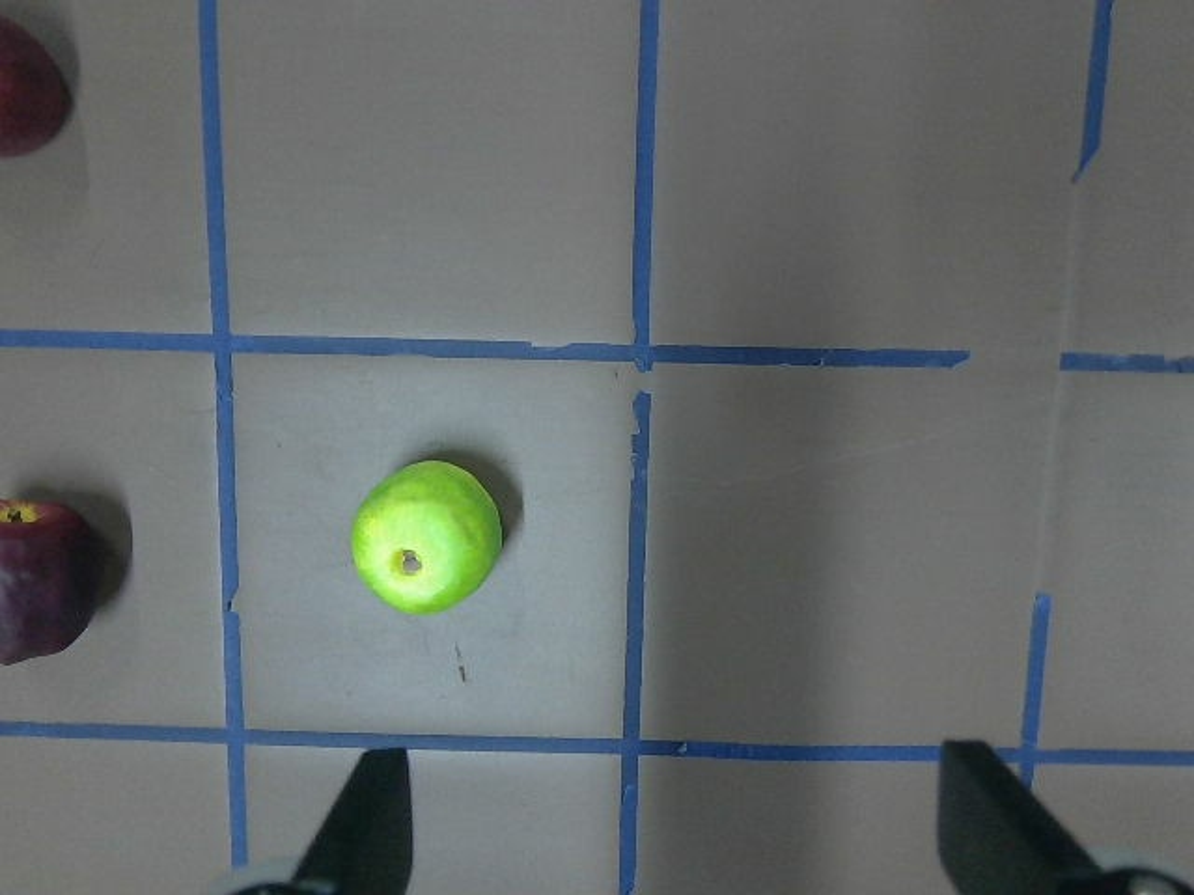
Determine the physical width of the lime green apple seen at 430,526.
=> Approximately 0.080 metres.
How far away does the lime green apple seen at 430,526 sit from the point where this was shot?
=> Approximately 0.443 metres.
